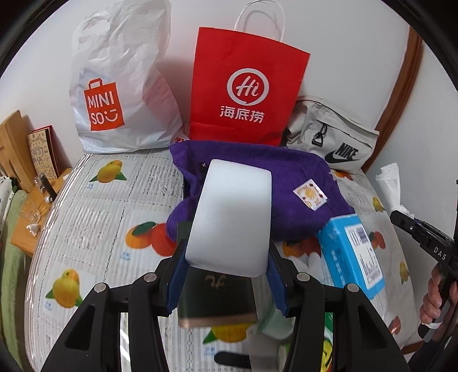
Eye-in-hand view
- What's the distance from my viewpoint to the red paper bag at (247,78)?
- 28.5 cm.
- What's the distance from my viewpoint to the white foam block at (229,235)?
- 10.9 cm.
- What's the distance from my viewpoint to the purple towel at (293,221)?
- 25.9 cm.
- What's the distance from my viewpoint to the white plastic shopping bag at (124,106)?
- 23.2 cm.
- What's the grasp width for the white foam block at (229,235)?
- 5.1 cm.
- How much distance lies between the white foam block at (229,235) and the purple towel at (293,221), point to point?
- 18.2 cm.
